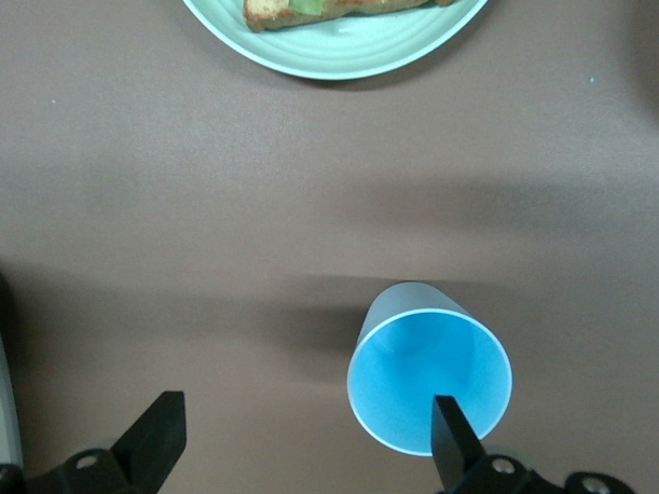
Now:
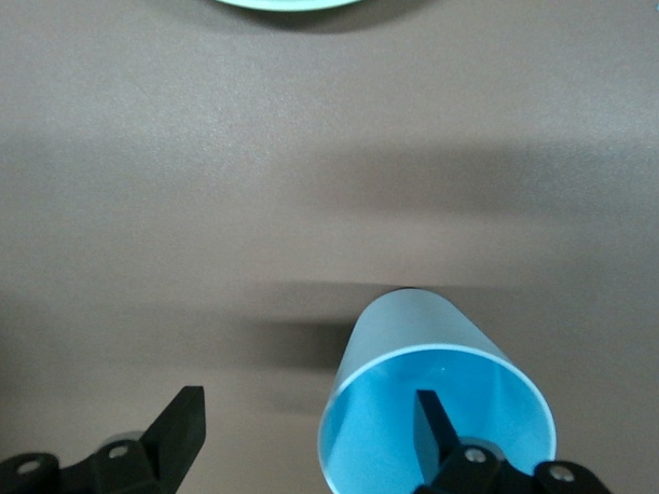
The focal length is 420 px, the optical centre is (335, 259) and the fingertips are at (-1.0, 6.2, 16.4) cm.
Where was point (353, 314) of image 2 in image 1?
[367, 301]
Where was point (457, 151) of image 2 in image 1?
[448, 178]
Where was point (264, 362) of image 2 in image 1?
[295, 338]
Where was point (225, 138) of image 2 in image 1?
[274, 165]
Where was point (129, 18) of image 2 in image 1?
[207, 76]
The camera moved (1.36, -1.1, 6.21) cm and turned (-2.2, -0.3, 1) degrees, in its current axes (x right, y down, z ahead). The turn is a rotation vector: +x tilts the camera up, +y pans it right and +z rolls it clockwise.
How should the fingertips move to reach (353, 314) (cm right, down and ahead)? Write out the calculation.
In image 1: (367, 301)
Lens distortion: small
With the camera's turn undone = (367, 301) rotated by (2.2, 0.3, -1) degrees = (370, 284)
Shift in y = 284 - 314 = -30 px
Pixels from centre = 284 - 259 = 25 px
Depth = (focal length × move down - pixels from centre × move ahead) / shift = (420 × (-1.1) - 25 × 6.21) / (-30) = (-462 - 155.25) / (-30) = -617.25 / (-30) = 20.6 cm
Right of the camera = (x - centre x) × depth / focal length = (353 - 335) × 20.6 / 420 = 0.9 cm
Down from the camera = (y - centre y) × depth / focal length = (314 - 259) × 20.6 / 420 = 2.7 cm
From the fingertips = (right, down, depth) - fingertips = (0.9, 2.7, 20.6) - (-1.0, 6.2, 16.4) = (1.9, -3.5, 4.2) cm
Between the fingers? no
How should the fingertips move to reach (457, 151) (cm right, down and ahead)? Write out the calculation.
In image 1: (448, 178)
Lens distortion: small
With the camera's turn undone = (448, 178) rotated by (2.2, 0.3, -1) degrees = (450, 159)
Shift in y = 159 - 151 = 8 px, too small to triangulate
Estimated depth ≈ 19.0 cm
Right of the camera = (x - centre x) × depth / focal length = (457 - 335) × 19.0 / 420 = 5.5 cm
Down from the camera = (y - centre y) × depth / focal length = (151 - 259) × 19.0 / 420 = -4.9 cm
From the fingertips = (right, down, depth) - fingertips = (5.5, -4.9, 19.0) - (-1.0, 6.2, 16.4) = (6.5, -11.1, 2.6) cm
Between the fingers? no
